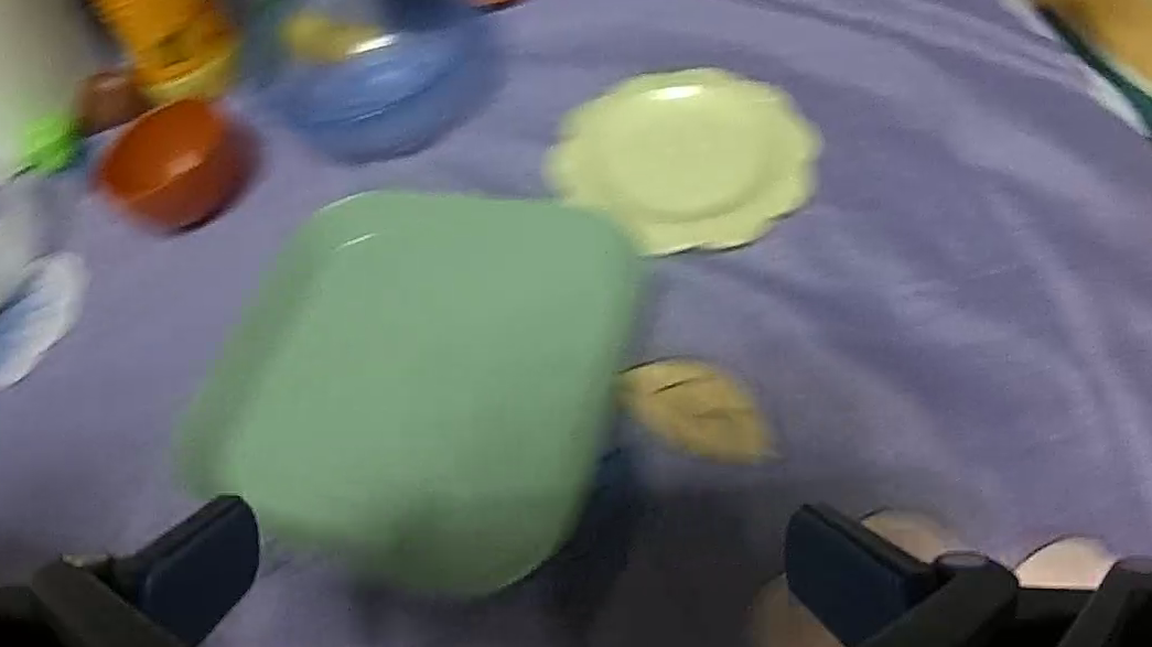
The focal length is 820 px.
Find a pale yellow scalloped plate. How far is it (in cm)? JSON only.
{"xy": [682, 163], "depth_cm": 30.3}
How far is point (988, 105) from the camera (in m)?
0.296
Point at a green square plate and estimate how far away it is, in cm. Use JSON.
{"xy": [412, 389], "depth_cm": 27.1}
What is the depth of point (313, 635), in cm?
22.6
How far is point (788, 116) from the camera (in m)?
0.302
